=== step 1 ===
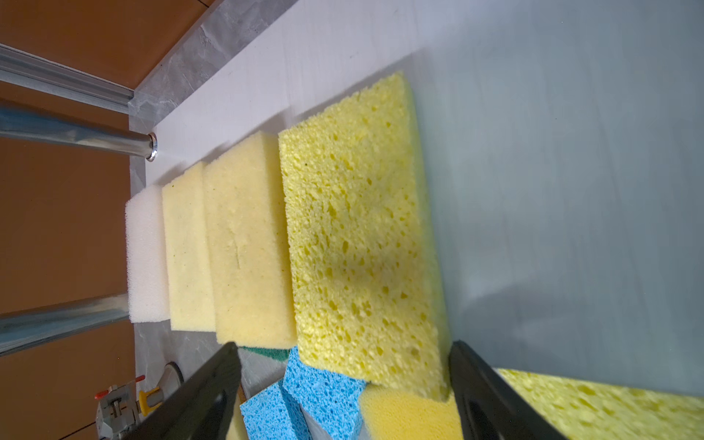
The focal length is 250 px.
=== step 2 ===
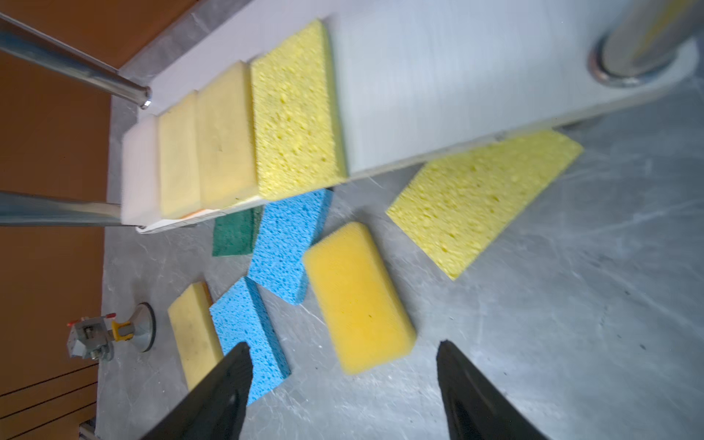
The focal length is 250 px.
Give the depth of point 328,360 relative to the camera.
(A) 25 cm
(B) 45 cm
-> A
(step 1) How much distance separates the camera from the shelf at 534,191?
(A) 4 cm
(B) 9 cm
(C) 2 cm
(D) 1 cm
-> B
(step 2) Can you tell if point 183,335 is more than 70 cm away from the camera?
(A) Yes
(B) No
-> B
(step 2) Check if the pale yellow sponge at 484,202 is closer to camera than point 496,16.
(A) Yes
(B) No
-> B
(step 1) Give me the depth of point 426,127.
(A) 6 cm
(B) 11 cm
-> B
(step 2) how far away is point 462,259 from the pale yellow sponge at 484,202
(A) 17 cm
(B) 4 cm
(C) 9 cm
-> B
